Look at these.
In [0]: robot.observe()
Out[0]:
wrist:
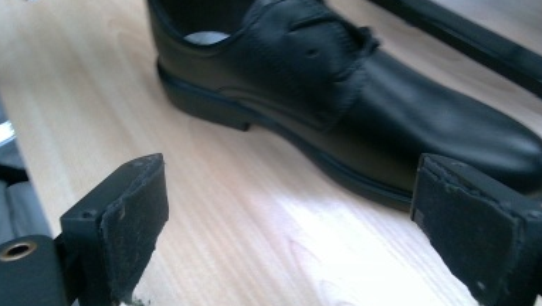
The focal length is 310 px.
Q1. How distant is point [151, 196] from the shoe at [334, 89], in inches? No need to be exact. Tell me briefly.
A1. 5 inches or so.

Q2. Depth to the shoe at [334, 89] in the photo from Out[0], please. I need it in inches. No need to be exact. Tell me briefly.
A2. Estimated at 7 inches.

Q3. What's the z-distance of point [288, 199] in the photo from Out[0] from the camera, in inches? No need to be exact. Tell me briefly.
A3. 9 inches.

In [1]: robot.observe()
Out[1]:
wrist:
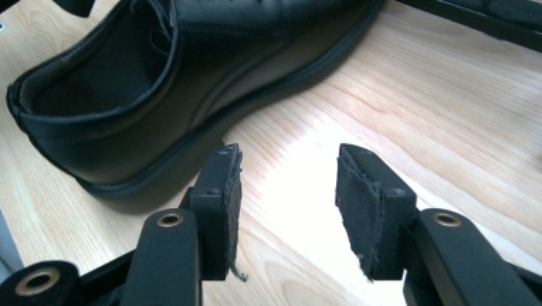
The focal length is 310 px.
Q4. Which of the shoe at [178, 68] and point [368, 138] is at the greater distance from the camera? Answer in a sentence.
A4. I think point [368, 138].

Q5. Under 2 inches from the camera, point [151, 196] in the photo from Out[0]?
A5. No

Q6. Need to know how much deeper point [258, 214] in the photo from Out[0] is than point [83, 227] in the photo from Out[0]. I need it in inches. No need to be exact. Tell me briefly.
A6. 6 inches more distance.

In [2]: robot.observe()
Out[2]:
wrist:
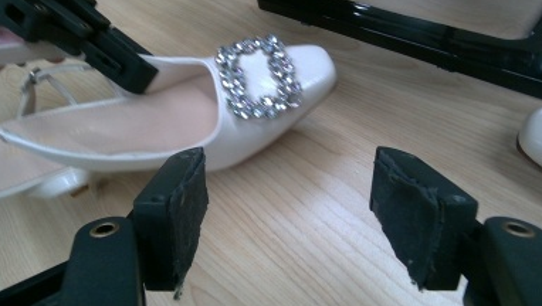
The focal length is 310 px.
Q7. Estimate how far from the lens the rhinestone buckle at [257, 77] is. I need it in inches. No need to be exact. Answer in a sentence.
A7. It's 7 inches away.

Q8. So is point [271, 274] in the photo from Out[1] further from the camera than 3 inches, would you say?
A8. Yes

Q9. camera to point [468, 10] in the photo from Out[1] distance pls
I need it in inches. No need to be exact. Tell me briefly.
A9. Roughly 9 inches.

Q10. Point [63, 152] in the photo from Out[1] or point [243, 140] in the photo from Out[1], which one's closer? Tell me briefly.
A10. Looks like point [63, 152] in the photo from Out[1].

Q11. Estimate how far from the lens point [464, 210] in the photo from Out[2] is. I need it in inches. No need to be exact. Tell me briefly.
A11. 3 inches, roughly.

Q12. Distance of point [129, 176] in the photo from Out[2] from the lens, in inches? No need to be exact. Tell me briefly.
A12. Roughly 10 inches.

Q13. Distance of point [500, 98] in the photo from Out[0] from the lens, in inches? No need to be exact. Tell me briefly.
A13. Looks like 10 inches.

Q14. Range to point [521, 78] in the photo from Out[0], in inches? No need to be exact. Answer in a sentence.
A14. It's 10 inches away.

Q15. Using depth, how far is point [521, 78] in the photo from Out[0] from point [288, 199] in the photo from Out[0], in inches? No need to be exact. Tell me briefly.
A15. Around 9 inches, point to point.

